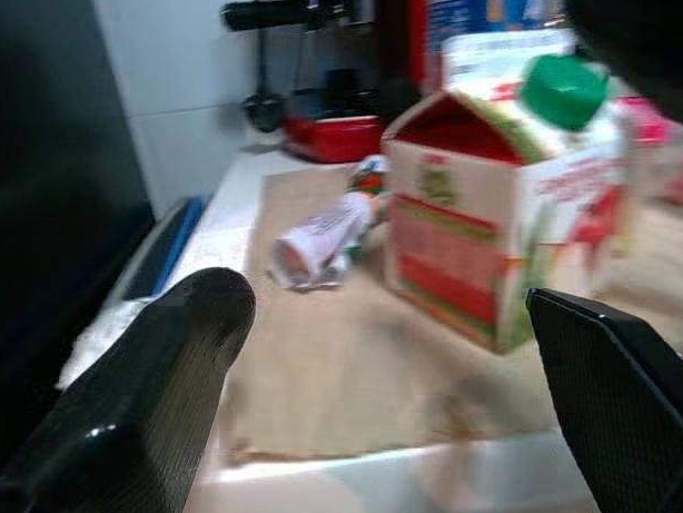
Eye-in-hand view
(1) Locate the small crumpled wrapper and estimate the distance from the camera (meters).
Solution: <320, 240>, 0.222 m
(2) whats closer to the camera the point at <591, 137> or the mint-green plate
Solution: I can't see the mint-green plate here.
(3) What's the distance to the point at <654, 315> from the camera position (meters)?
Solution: 0.181 m
